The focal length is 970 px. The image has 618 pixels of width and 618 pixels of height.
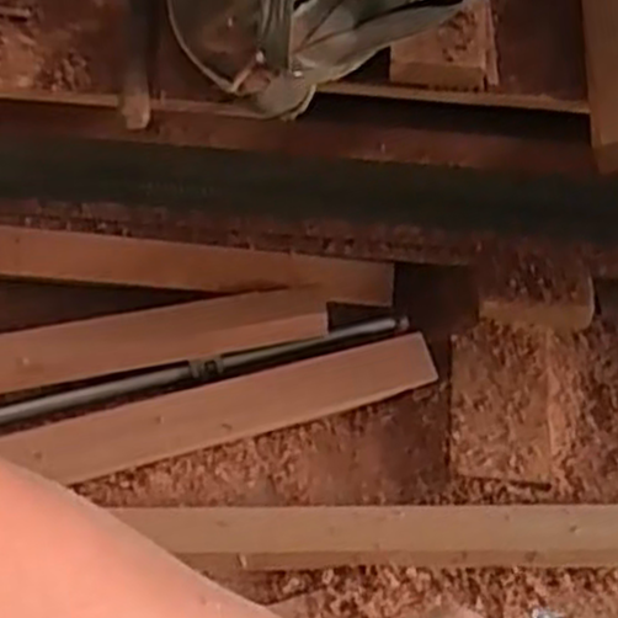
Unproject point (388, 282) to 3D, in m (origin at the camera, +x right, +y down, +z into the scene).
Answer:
(0.134, -0.044, 1.624)

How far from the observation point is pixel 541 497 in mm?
1447

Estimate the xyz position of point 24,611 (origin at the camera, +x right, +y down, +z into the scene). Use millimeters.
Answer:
(-98, 105, 346)

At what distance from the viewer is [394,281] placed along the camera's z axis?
1.62 metres

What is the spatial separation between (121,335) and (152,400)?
0.400ft

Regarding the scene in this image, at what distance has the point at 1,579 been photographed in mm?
344

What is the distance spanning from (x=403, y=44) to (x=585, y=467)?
0.72 meters

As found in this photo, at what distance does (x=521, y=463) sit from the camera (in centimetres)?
146.2

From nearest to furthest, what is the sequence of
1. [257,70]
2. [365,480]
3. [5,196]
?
1. [257,70]
2. [365,480]
3. [5,196]

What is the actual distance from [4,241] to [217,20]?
57.0 centimetres

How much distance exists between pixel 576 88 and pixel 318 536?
2.365ft

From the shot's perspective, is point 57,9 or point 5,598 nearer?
point 5,598

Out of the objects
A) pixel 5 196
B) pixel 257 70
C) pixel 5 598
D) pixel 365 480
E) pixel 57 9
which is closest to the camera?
pixel 5 598

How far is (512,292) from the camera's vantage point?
1.57 metres

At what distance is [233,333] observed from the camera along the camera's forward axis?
61.60 inches

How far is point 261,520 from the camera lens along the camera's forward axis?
1.41 meters

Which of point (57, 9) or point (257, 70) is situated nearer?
point (257, 70)

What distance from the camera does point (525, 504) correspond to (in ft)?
4.66

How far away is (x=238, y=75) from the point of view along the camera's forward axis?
3.967 ft

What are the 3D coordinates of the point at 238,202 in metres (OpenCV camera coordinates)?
(-0.117, -0.179, 1.647)

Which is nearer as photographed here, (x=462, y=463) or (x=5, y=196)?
(x=462, y=463)

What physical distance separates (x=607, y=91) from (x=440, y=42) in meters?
0.23

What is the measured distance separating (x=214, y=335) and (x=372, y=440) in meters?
0.30
